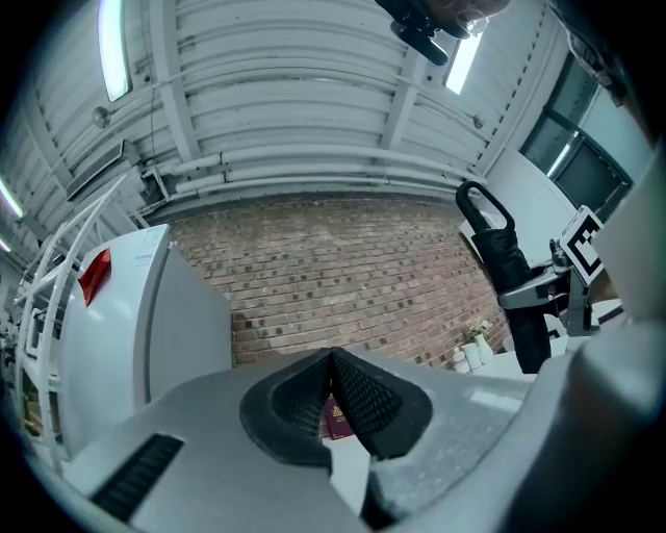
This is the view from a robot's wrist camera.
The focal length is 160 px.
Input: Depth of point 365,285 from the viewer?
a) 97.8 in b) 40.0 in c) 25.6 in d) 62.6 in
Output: b
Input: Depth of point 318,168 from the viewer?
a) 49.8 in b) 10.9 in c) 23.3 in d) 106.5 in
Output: a
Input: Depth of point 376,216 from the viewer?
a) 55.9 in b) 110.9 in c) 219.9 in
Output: a
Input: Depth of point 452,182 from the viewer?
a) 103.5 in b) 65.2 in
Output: b
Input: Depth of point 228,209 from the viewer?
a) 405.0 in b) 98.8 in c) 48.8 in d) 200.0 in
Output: c
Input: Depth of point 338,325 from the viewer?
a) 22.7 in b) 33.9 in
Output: b
